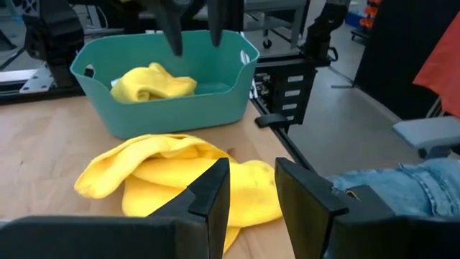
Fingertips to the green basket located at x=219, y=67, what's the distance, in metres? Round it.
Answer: 0.42 metres
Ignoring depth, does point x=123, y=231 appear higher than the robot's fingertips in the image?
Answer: no
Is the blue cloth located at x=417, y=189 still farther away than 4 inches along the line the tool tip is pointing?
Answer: yes
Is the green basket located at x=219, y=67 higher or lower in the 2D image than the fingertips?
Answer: higher
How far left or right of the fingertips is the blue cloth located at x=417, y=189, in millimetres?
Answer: 239 millimetres to the right
